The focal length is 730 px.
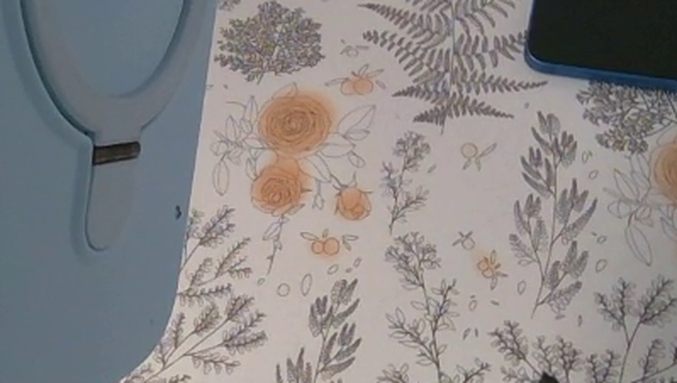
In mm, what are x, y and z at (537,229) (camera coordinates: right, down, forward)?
(91, 18, 367)

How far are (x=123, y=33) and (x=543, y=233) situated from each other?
0.296 metres

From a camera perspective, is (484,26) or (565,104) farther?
(484,26)

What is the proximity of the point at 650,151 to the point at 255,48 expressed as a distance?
21.2cm

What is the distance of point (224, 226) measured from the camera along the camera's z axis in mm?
371

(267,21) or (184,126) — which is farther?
(267,21)

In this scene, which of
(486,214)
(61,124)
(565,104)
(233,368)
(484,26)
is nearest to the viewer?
(61,124)

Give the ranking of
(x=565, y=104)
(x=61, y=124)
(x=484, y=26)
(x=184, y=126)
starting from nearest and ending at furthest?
(x=61, y=124) → (x=184, y=126) → (x=565, y=104) → (x=484, y=26)

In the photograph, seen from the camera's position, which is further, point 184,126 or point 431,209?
point 431,209

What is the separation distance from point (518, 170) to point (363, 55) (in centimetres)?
10.6

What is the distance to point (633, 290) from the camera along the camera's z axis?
35.2 centimetres

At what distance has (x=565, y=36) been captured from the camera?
411mm

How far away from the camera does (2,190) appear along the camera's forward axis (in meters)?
0.080

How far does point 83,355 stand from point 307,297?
9.75 inches

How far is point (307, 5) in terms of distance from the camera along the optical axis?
43.7cm

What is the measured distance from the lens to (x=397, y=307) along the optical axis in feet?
1.145

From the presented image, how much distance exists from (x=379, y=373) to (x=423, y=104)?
0.481 feet

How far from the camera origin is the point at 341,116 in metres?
0.400

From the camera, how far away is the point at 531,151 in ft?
1.268

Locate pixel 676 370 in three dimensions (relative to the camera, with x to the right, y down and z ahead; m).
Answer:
(0.139, 0.075, 0.335)

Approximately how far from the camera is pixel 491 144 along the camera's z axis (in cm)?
38.9

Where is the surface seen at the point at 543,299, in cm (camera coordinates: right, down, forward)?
(9.0, 4.8, 35.0)
